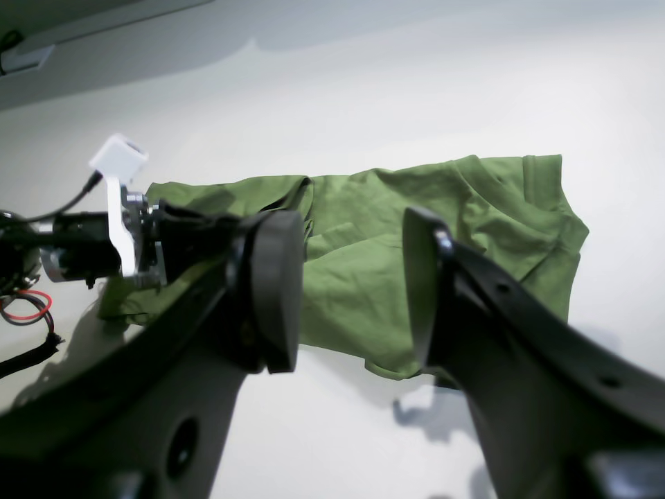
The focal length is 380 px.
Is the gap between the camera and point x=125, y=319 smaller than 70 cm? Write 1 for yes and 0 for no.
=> 1
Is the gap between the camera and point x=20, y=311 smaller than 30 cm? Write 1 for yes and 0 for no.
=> 0
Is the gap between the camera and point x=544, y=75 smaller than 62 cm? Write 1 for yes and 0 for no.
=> 1
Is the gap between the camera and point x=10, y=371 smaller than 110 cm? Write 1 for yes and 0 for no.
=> 1
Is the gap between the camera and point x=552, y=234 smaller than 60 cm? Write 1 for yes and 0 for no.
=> 1
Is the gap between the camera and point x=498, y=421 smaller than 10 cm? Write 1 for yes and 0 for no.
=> 1
